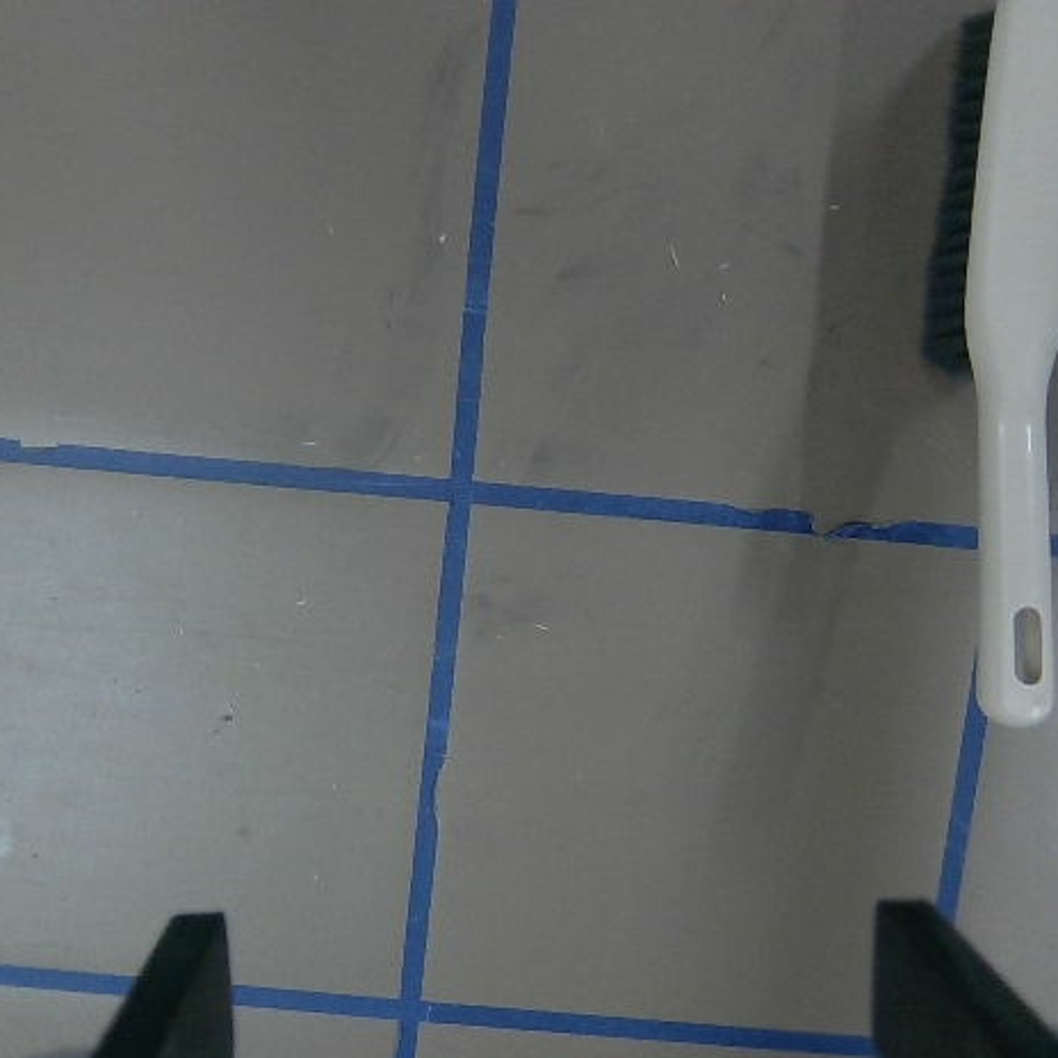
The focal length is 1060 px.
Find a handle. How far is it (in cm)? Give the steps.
Location: (1015, 614)
Opposite edges: (1016, 400), (1016, 726)
Apparent size = 726 − 400 = 326 px
Actual size ≈ 12.0 cm
Distance = focal length × actual size / apparent size = 1060 × 12.0 / 326 = 39.0 cm
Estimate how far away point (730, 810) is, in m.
0.475
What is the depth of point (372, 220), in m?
0.441
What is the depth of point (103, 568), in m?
0.459
